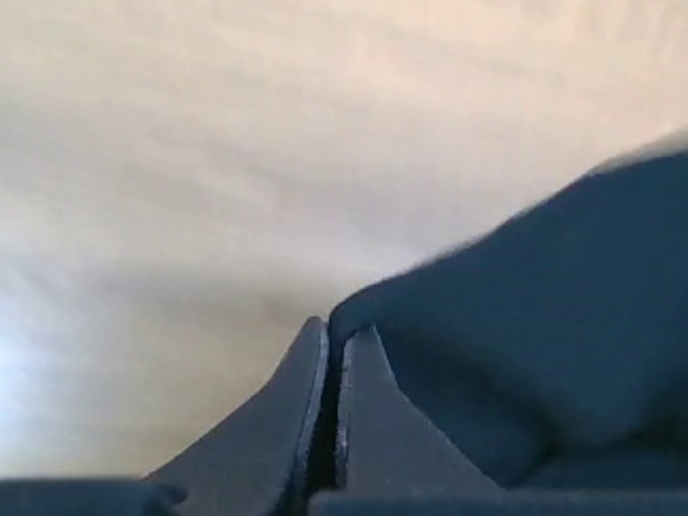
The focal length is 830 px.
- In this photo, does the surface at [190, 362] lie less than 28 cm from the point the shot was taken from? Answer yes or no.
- no
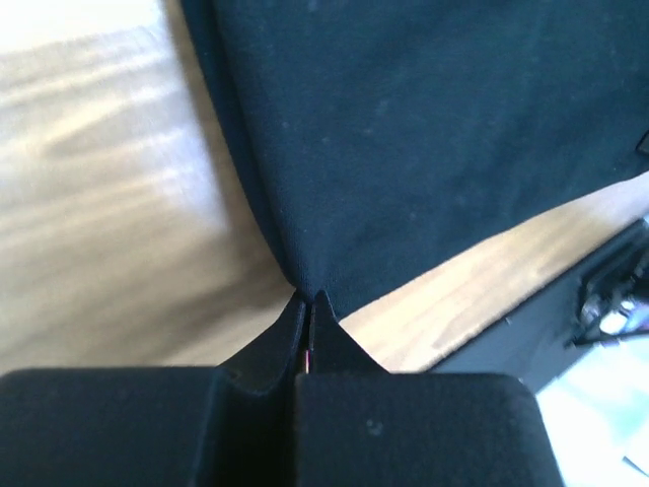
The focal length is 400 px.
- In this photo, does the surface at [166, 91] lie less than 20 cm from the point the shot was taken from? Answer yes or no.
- yes
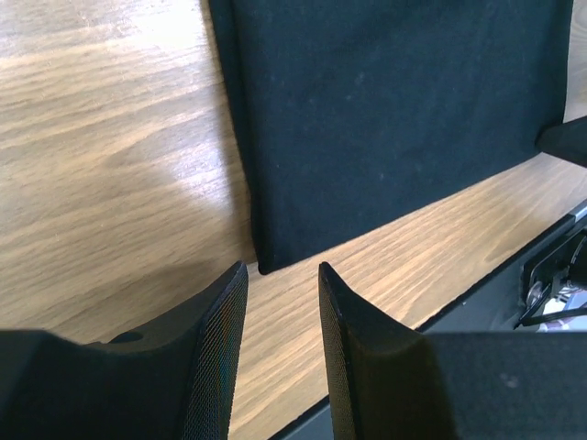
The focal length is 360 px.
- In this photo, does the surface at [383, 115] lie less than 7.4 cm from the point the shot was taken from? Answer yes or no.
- no
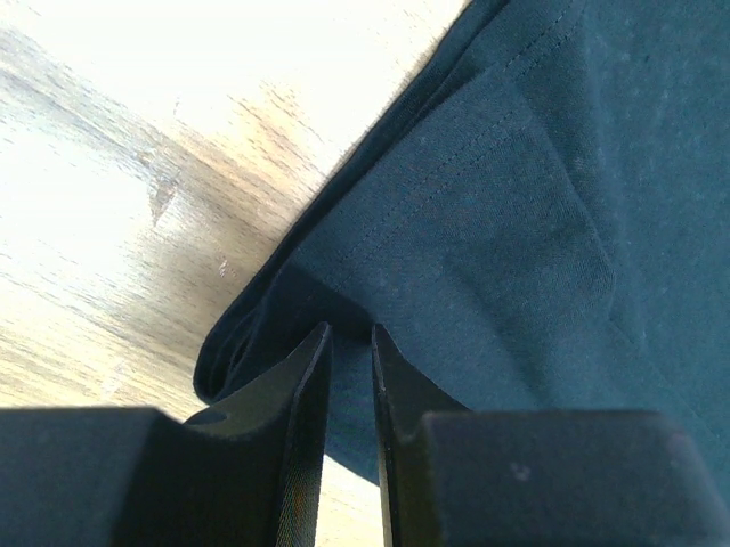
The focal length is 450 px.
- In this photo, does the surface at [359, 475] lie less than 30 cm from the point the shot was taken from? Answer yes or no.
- yes
